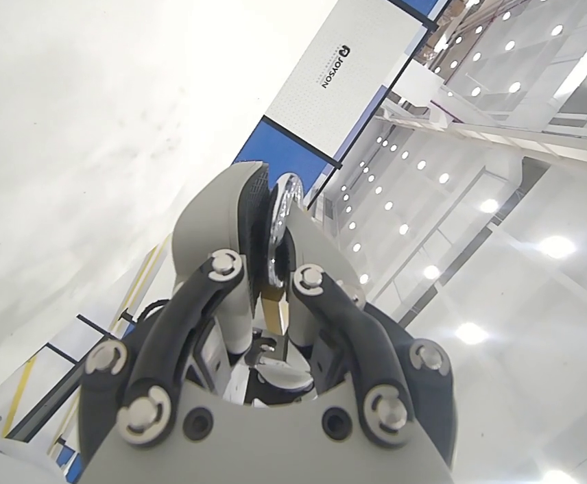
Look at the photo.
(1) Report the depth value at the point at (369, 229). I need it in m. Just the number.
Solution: 13.4
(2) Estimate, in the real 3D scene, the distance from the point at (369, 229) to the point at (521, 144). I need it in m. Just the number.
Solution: 6.0
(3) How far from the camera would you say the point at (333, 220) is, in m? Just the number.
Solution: 14.4
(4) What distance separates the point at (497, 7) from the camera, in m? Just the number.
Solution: 10.3
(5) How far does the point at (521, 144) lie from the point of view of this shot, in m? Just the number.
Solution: 8.8
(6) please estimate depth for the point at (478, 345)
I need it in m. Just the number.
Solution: 8.3
